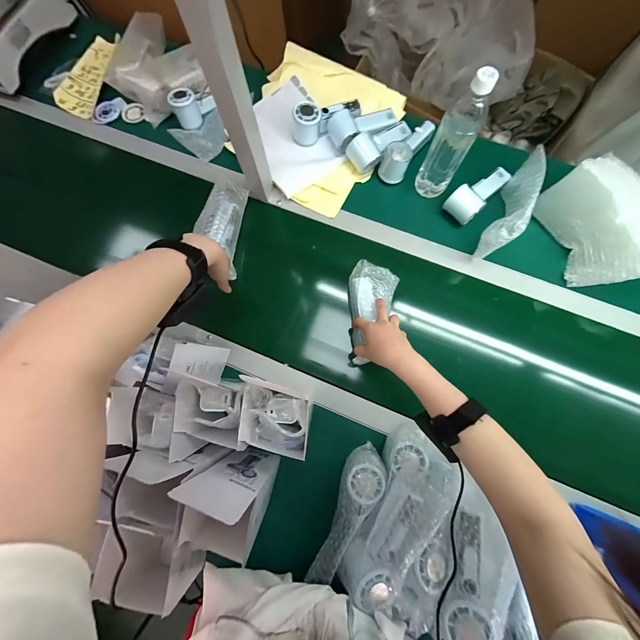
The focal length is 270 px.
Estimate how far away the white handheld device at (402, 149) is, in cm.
57.0
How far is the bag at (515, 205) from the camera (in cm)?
50.0
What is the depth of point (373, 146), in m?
0.547
